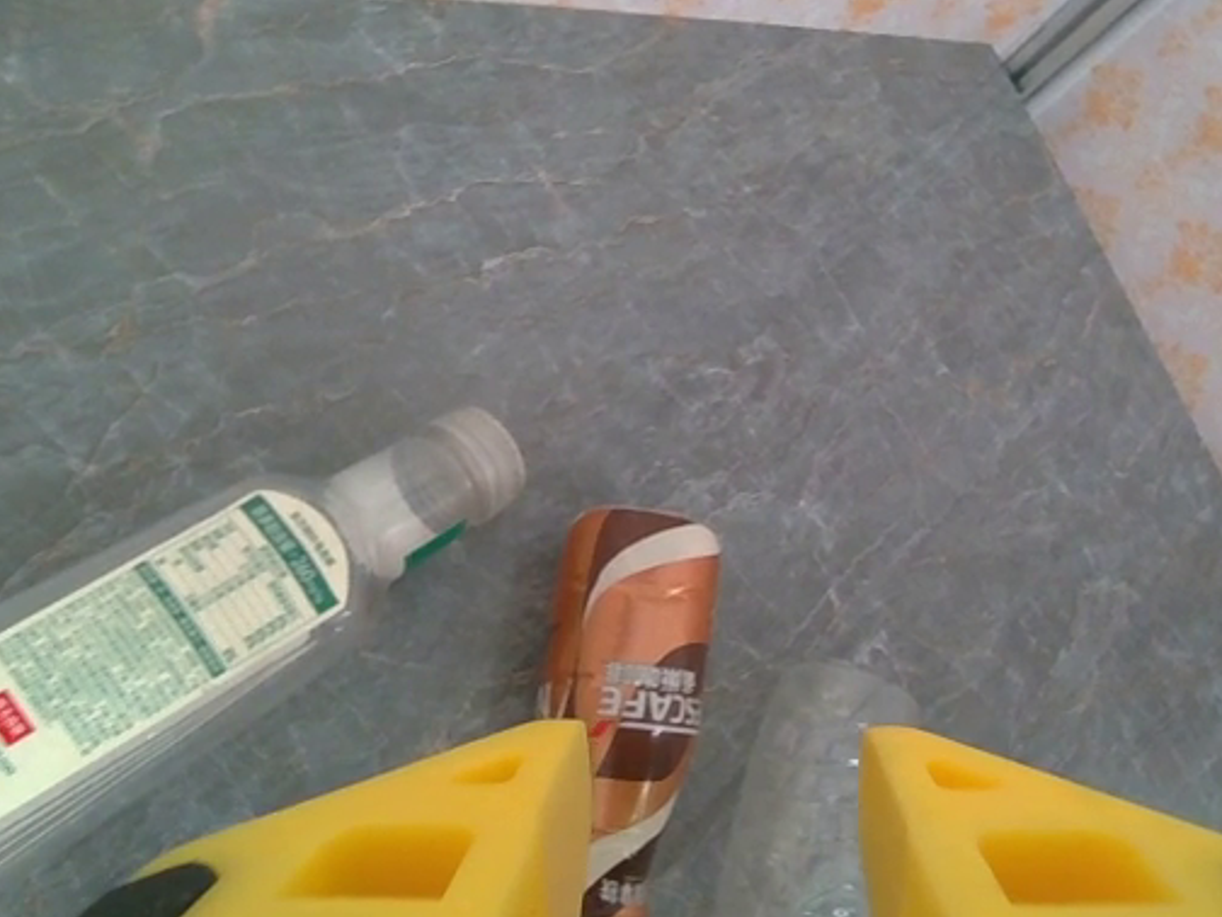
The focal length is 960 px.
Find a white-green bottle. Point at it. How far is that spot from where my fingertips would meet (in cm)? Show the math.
Where the fingertips would meet: pixel (722, 767), depth ≈ 9.4 cm
White-green bottle: pixel (127, 661), depth ≈ 24.0 cm
Ahead = object depth - fingertip depth = 24.0 - 9.4 = 14.6 cm
Right of the fingertips ≈ -15.0 cm
Down from the fingertips ≈ 2.8 cm
Straight-line distance = √(ahead² + right² + down²) = √(14.6² + (-15.0)² + 2.8²) = 21.1 cm
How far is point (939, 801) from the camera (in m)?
0.07
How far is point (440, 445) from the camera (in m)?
0.33
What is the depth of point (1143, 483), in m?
0.60
